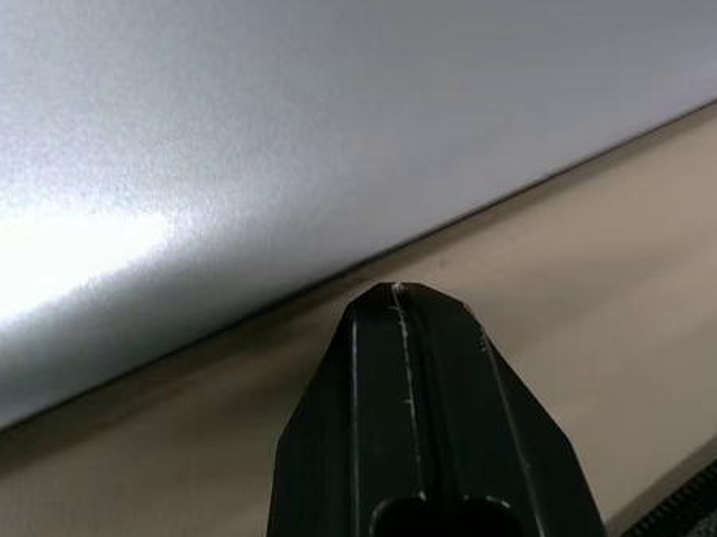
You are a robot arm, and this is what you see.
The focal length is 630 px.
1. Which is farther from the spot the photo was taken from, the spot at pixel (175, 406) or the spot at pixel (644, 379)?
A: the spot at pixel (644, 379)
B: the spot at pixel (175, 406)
A
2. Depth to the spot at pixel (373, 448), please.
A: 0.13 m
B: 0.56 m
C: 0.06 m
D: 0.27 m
C
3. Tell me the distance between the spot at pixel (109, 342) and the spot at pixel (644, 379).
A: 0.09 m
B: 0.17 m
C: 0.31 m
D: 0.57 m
A
